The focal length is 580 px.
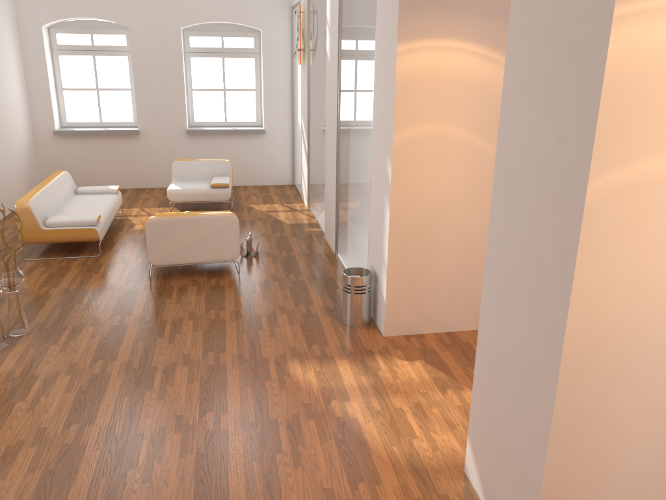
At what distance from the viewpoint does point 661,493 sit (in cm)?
249

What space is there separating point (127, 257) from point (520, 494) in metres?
5.14

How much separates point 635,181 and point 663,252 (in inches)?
12.4

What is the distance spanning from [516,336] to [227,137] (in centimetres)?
829

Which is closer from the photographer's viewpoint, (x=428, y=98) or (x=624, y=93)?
(x=624, y=93)

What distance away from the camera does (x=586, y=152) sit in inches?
77.2

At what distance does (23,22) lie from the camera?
8.93 meters

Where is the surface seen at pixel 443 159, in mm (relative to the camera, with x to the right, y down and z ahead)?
(825, -679, 4319)

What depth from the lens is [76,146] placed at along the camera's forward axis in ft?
31.5

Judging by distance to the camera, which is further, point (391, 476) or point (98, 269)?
point (98, 269)

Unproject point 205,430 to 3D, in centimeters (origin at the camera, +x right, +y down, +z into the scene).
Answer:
(-76, 108, 347)

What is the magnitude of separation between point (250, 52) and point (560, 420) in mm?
9027

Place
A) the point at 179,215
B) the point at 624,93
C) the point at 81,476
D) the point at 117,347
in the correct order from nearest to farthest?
1. the point at 624,93
2. the point at 81,476
3. the point at 117,347
4. the point at 179,215

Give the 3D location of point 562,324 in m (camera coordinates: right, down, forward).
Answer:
(0.86, 0.28, 2.15)

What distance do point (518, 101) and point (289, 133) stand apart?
8075 mm

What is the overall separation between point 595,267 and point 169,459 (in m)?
2.44

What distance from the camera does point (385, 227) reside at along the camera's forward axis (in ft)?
14.8

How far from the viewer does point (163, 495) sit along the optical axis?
295cm

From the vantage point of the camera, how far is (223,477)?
308 centimetres

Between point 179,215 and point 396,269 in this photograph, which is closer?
point 396,269

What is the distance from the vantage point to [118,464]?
316 centimetres

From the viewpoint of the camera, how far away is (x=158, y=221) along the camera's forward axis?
560 cm

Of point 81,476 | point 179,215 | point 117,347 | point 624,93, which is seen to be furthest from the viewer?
point 179,215
